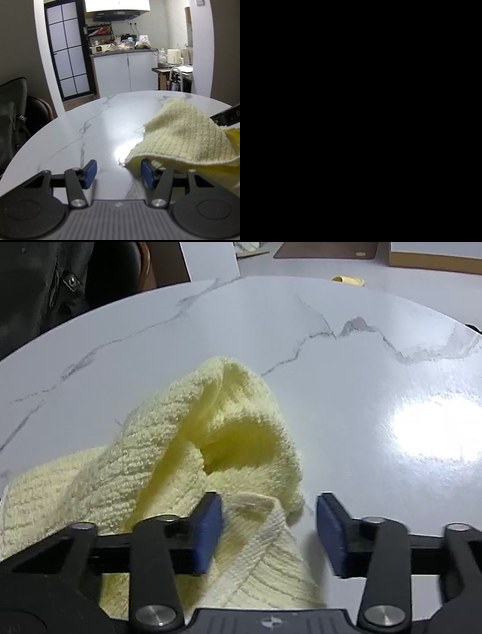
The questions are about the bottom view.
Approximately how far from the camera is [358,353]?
0.25 metres

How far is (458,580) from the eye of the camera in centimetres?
6.5

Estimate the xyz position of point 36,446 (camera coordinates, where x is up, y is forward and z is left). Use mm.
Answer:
(-8, 253, 146)

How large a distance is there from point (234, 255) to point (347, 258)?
47.51 inches

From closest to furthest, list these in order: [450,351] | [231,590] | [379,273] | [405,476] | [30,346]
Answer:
[231,590]
[405,476]
[450,351]
[30,346]
[379,273]

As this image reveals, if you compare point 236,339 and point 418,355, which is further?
point 236,339

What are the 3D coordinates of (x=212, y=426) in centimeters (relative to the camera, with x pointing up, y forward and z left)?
(0.5, 15.7, 1.1)

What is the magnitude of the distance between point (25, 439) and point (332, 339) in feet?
0.78

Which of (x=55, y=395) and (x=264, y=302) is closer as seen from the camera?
(x=55, y=395)

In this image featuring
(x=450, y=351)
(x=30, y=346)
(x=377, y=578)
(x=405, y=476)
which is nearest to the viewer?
(x=377, y=578)

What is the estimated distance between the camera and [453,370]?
21.9 cm

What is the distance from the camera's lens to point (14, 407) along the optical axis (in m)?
0.30

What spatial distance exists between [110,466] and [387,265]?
2.02 metres

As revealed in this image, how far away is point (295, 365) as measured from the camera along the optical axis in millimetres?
253

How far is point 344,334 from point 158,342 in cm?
15.1

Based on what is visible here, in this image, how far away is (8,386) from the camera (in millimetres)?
325

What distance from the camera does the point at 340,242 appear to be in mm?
2049

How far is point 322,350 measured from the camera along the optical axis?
259mm

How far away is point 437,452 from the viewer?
18.3 centimetres

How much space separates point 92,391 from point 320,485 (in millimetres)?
191

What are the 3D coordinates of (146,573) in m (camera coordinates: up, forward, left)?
(-0.027, 0.073, 0.019)

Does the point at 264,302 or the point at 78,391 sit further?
the point at 264,302

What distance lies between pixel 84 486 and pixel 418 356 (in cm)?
21.2
